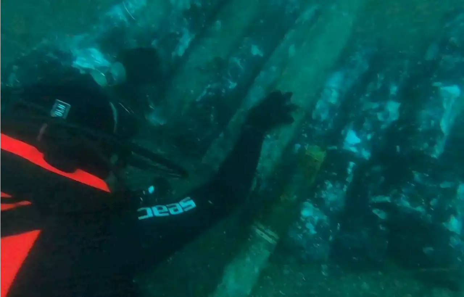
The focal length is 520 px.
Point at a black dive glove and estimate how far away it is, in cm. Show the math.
Position in the image: (272, 112)
Endpoints: (248, 124), (292, 94)
Span in the image = √((292 - 248)² + (124 - 94)²) = 53 px
Real span ≈ 16.0 cm
Distance = focal length × real span / span in the image = 520 × 16.0 / 53 = 157.0 cm
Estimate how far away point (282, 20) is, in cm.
166.7
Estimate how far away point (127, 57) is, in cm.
155.9
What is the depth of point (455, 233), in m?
1.409
